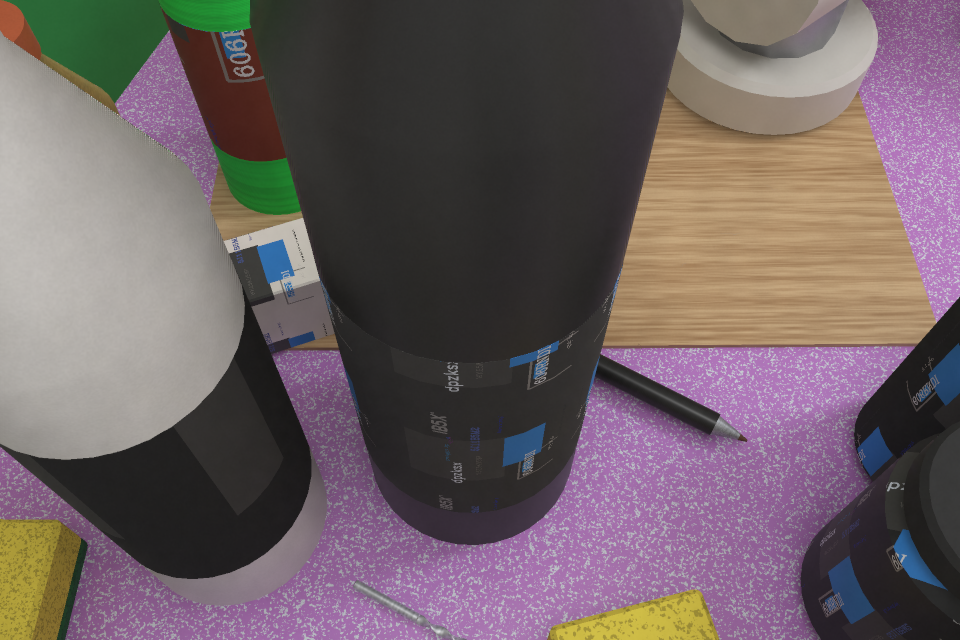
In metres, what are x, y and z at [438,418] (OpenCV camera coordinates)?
(-0.012, 0.029, 0.249)

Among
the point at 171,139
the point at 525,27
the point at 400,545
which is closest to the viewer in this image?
the point at 525,27

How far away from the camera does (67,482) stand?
0.224m

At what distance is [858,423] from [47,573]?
0.330 meters

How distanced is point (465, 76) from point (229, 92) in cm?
25.0

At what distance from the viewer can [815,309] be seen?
407mm

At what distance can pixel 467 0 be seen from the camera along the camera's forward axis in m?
0.139

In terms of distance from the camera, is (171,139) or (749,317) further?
(171,139)

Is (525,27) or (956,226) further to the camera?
(956,226)

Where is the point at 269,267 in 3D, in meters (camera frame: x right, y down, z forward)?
(-0.089, -0.022, 0.364)

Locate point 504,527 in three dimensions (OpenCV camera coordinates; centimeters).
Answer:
(1.0, 8.2, 33.8)

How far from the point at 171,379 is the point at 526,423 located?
10.4 cm

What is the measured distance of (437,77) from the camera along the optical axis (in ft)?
0.477

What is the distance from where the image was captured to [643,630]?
29.9cm

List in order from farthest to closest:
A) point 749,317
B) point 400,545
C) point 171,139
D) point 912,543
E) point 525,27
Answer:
point 171,139 > point 749,317 > point 400,545 > point 912,543 > point 525,27

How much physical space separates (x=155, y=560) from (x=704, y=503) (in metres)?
0.216

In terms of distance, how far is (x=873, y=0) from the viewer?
1.734 ft

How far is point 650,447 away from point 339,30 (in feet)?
0.878

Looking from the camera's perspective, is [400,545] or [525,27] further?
[400,545]

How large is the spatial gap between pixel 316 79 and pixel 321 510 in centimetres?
23.0

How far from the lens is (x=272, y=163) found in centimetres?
40.4

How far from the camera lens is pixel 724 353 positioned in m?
0.398

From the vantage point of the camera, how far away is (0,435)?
0.662 feet
